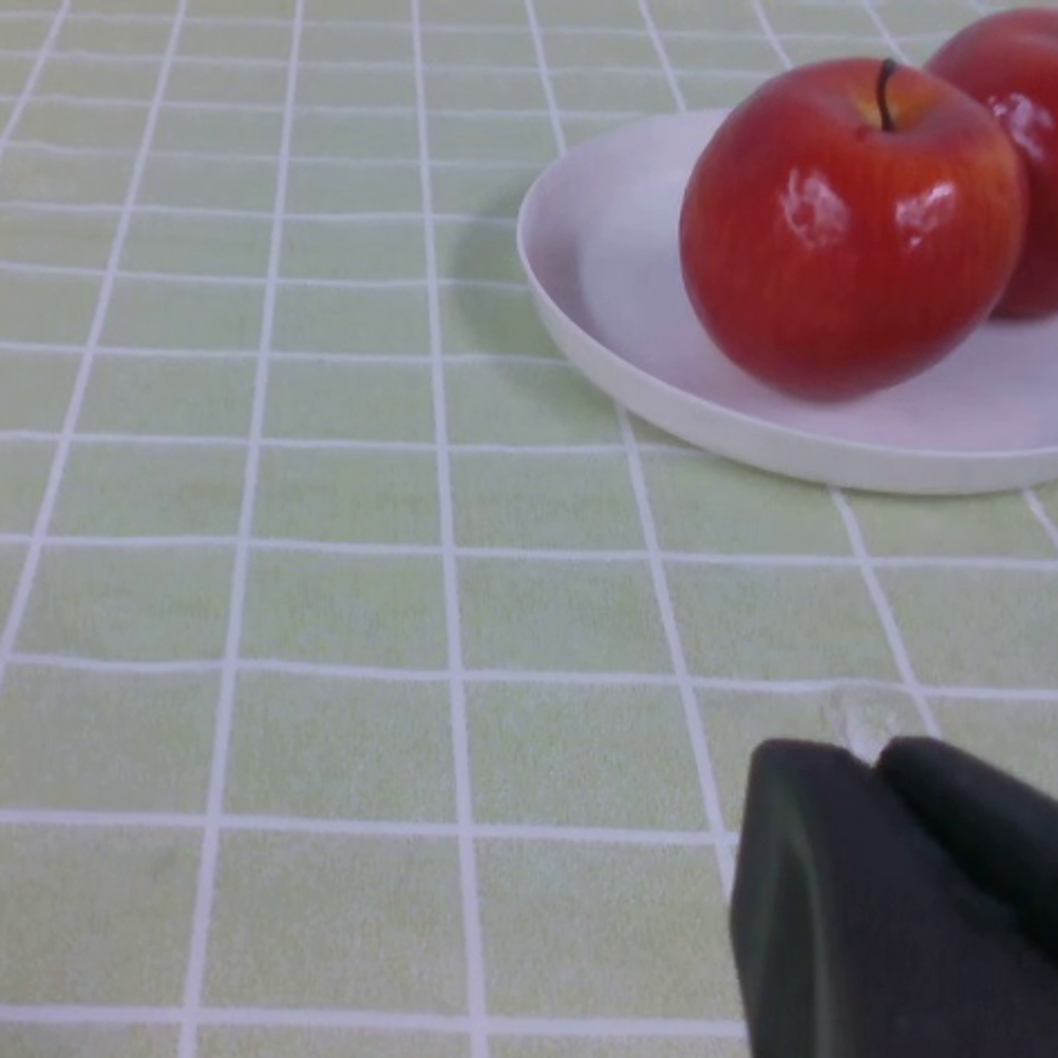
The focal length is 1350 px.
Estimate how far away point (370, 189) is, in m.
0.45
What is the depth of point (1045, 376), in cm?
36.7
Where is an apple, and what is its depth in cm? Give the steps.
Position in the image: (853, 218)
Edges: (714, 137), (986, 318)
Apparent span = √((986 − 714)² + (318 − 137)²) = 327 px
True span ≈ 7.8 cm
Depth = focal length × true span ÷ apparent span = 1350 × 7.8 ÷ 327 = 32.2 cm
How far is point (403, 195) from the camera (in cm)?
45.1
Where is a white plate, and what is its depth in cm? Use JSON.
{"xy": [978, 423], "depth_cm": 35.1}
